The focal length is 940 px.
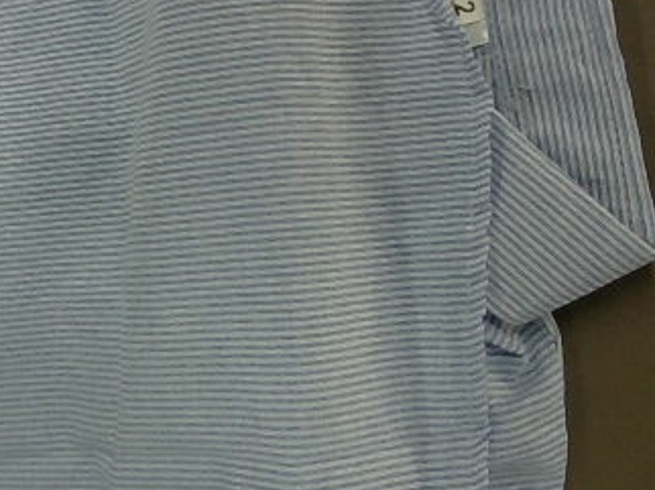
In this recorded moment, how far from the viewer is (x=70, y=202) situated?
32.3cm

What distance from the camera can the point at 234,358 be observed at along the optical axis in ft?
0.960

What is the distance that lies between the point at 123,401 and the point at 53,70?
4.64 inches

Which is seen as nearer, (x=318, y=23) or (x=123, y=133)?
(x=318, y=23)

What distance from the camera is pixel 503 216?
28.1 centimetres

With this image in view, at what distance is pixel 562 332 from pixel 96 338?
15.2cm

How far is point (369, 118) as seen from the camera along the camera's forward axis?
11.27 inches

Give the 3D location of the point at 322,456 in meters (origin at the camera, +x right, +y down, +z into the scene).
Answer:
(-0.002, 0.062, 0.286)

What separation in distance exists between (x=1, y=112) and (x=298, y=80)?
11.5cm

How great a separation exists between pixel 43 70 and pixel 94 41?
0.021m

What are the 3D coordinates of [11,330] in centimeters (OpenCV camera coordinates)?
(-11.1, 3.0, 32.8)

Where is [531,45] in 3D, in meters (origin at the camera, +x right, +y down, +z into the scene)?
(0.061, -0.060, 0.282)

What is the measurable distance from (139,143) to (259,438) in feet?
0.330

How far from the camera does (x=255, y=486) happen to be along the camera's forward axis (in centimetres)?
29.3

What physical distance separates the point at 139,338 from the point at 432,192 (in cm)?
10.5

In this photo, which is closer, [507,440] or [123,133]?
[507,440]

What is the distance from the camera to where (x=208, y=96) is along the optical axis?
28.8 centimetres

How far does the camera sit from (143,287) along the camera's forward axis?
0.302m

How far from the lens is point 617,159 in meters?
0.278

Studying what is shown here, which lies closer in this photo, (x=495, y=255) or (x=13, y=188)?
(x=495, y=255)

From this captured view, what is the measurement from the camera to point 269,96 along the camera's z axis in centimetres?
28.6
